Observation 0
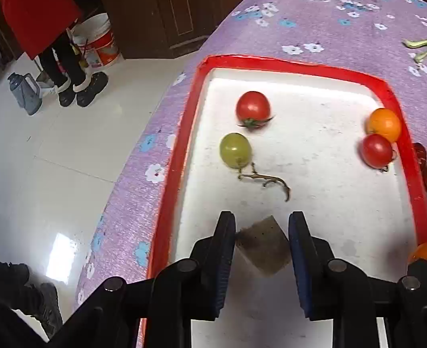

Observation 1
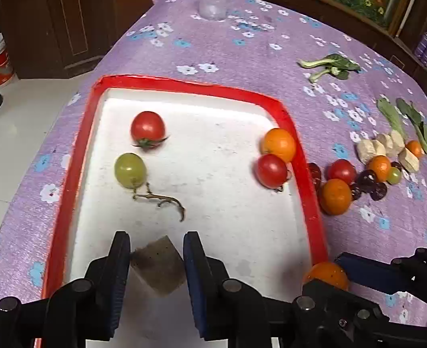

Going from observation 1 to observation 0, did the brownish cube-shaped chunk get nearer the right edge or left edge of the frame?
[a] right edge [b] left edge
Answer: a
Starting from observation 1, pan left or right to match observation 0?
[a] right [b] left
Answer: b
